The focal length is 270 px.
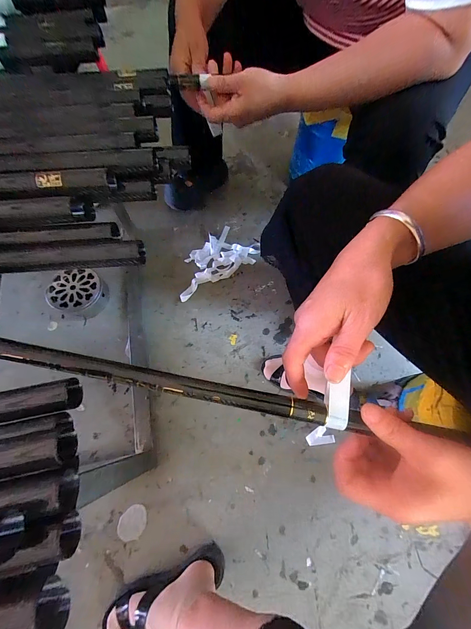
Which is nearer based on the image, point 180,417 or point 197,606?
point 197,606

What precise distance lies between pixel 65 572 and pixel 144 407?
337mm

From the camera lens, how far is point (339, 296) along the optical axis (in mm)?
220

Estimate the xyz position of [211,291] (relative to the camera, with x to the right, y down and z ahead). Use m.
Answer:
(-0.071, -0.067, 0.803)

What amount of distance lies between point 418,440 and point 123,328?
69.6cm

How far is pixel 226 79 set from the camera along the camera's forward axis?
377 mm

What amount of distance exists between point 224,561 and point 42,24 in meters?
0.923

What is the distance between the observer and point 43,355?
214 millimetres

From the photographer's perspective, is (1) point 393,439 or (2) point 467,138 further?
(2) point 467,138

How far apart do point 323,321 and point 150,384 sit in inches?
5.85

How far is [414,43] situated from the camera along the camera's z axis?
0.338 metres

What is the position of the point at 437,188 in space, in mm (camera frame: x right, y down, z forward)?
(183, -114, 247)

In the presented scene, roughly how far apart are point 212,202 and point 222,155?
20.2 cm

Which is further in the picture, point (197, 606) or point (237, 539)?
point (237, 539)

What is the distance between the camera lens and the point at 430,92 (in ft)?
1.220

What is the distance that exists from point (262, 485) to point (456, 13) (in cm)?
81.7

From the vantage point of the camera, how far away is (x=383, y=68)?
36.1 cm

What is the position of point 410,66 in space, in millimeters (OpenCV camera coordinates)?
(228, -321, 355)

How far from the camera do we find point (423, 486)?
199 millimetres

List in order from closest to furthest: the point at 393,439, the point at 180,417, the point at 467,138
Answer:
the point at 393,439 < the point at 180,417 < the point at 467,138

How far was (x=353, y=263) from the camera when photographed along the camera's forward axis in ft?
0.733

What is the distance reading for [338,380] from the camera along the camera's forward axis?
0.221 meters

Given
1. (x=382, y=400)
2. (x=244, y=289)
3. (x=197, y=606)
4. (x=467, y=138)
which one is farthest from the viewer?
(x=467, y=138)
